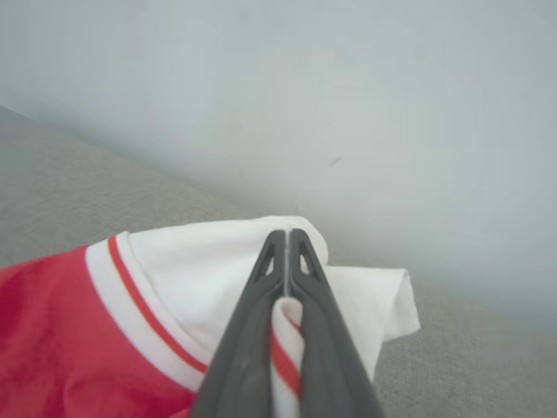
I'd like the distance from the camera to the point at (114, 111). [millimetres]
461 millimetres
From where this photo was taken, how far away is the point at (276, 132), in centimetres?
35.5 centimetres
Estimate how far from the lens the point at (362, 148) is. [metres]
0.317 metres
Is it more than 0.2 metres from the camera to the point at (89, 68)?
yes
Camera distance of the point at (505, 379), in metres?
0.144 metres
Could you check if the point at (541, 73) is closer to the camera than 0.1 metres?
no
